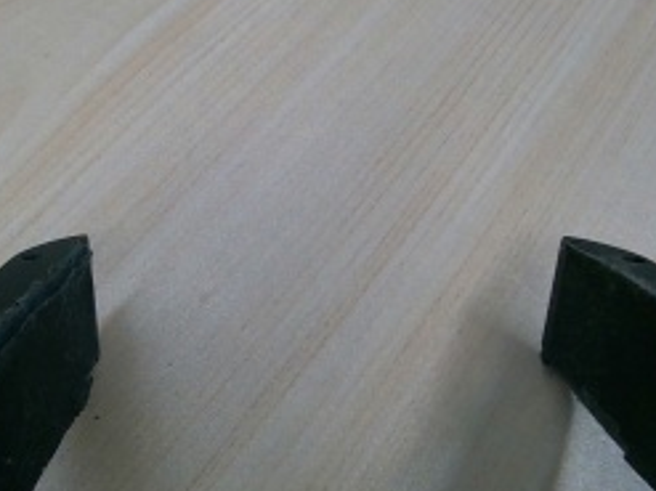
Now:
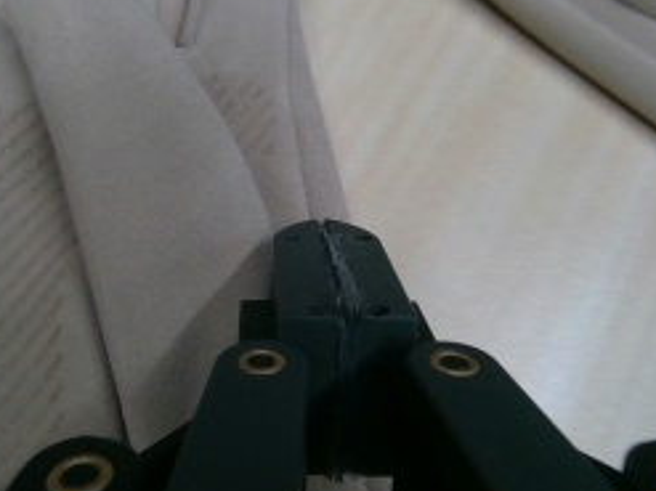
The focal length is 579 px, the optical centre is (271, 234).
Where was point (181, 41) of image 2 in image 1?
out of view
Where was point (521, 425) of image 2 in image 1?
on the gripper
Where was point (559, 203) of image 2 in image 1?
out of view
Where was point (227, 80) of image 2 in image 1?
out of view
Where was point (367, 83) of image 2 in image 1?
out of view
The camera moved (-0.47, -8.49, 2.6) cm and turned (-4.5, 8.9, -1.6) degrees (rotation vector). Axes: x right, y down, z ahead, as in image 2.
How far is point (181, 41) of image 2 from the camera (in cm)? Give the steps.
In image 1: out of view, so can't triangulate
Depth by eye ≈ 12.8 cm
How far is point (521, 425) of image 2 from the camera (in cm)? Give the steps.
In image 1: it moves with the camera, so can't triangulate
Depth by eye ≈ 6.0 cm
